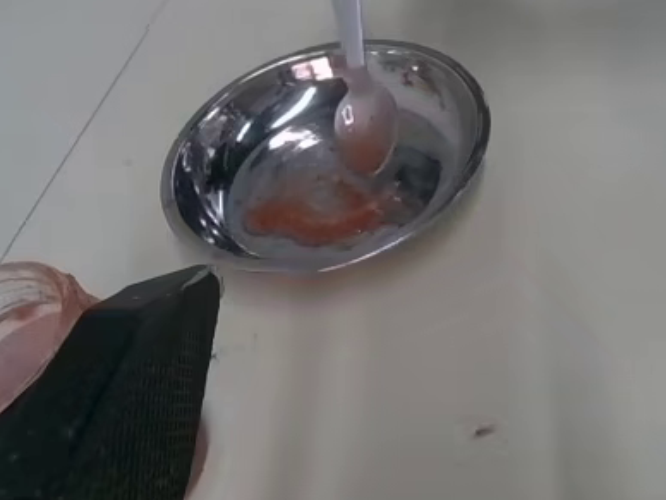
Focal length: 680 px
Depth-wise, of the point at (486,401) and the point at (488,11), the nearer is the point at (486,401).
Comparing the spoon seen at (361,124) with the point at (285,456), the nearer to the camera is the point at (285,456).
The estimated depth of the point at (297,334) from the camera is 24.9 centimetres.
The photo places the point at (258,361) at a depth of 24.6 centimetres.
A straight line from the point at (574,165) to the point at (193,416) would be 21.3 centimetres long.
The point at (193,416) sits 9.1 centimetres from the camera.
